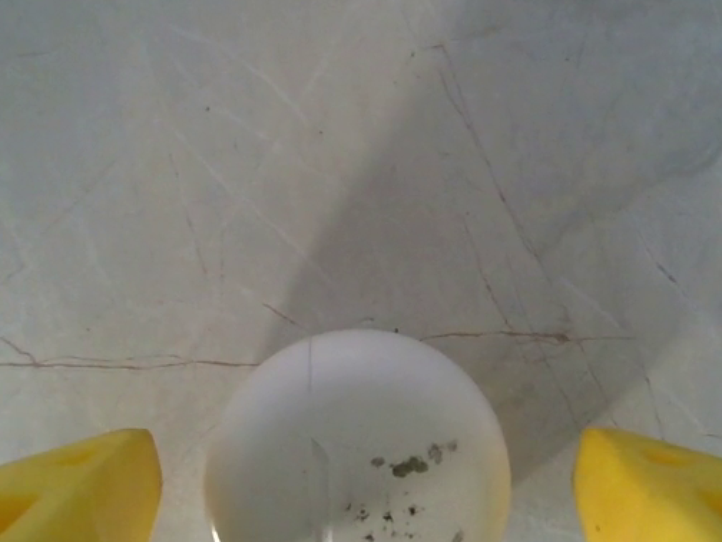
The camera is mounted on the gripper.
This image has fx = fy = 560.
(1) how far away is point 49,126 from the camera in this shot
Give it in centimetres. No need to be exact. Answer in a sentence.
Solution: Point 49,126 lies at roughly 10 cm from the camera.
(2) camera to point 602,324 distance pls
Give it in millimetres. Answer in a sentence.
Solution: The distance from the camera to point 602,324 is 106 mm.
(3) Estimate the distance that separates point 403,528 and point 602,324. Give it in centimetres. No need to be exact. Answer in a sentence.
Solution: Taking depth into account, point 403,528 and point 602,324 are 5 cm apart.
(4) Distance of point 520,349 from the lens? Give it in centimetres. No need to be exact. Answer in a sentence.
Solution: Point 520,349 sits 11 cm from the camera.
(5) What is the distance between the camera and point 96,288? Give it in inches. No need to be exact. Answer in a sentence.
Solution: From the lens, point 96,288 is about 4 in away.
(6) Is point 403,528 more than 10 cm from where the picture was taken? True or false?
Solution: false
